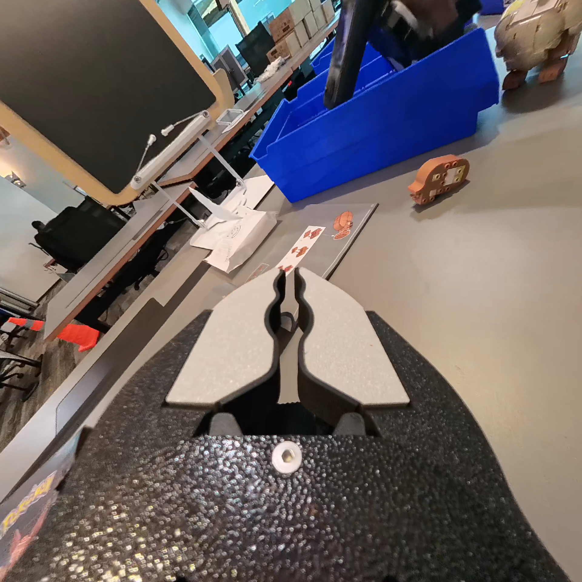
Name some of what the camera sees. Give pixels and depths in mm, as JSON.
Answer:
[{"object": "white paper bag", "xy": [242, 233], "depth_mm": 398}, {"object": "open instruction booklet", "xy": [318, 242], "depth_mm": 326}, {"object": "grey table", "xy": [472, 299], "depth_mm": 189}, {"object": "bin", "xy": [378, 132], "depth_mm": 308}, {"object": "stand", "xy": [94, 78], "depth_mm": 419}, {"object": "tan model", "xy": [535, 31], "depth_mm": 245}]

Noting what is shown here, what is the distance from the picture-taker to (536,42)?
24.9cm

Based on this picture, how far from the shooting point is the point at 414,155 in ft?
1.071

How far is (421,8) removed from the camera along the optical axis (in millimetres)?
249

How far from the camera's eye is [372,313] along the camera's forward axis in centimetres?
9.3

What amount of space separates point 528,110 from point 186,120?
0.539m

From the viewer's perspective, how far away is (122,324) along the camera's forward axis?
518 mm

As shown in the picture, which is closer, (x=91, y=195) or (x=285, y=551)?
(x=285, y=551)

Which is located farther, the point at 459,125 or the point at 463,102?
the point at 459,125

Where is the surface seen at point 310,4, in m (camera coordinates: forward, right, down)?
(2.178, 0.174, -2.559)

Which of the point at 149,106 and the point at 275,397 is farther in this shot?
the point at 149,106

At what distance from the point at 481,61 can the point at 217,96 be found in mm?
474

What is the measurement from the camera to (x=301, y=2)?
2.133m

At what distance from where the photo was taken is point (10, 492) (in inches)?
14.46

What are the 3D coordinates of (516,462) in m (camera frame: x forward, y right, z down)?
(0.131, 0.121, 0.092)

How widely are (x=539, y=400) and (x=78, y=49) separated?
72.7 cm

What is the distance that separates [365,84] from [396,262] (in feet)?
1.247

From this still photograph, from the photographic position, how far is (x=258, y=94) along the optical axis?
2009 millimetres
